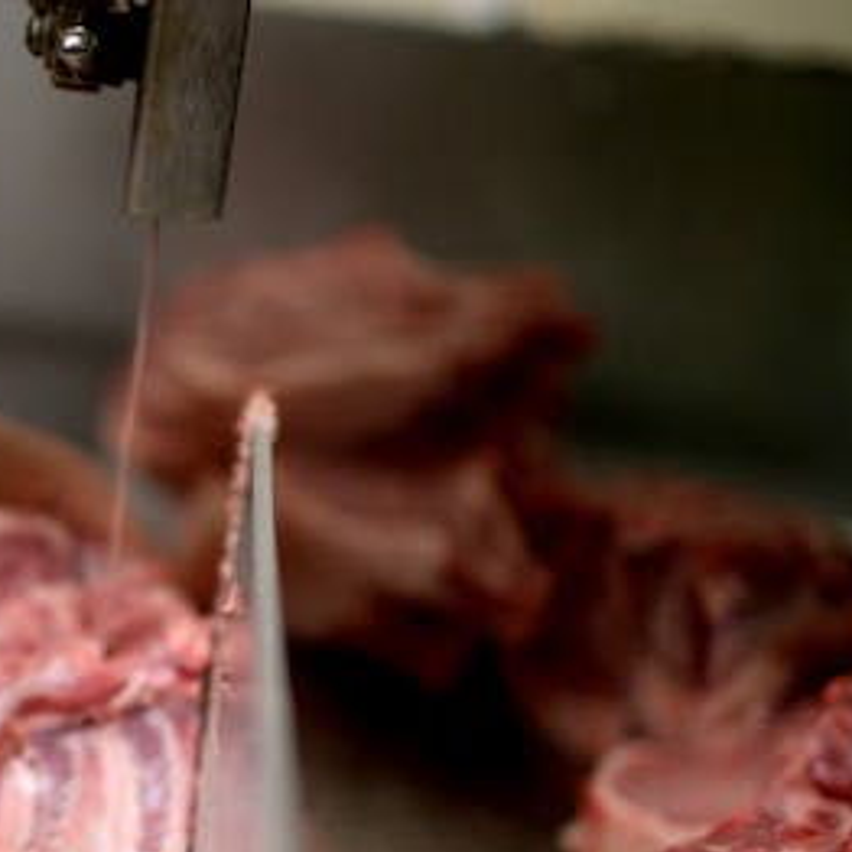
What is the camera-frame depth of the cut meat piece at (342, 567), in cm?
87.5
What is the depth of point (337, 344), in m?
0.922
